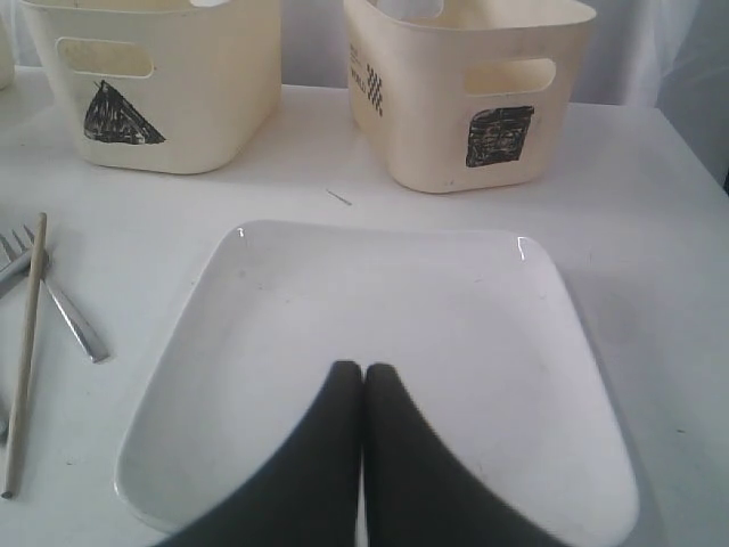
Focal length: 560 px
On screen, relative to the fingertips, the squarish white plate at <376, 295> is higher.
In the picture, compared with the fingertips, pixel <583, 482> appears lower.
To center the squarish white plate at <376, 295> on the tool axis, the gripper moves 0.013 metres right and 0.097 metres down.
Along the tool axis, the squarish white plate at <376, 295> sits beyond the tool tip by 0.262 metres.
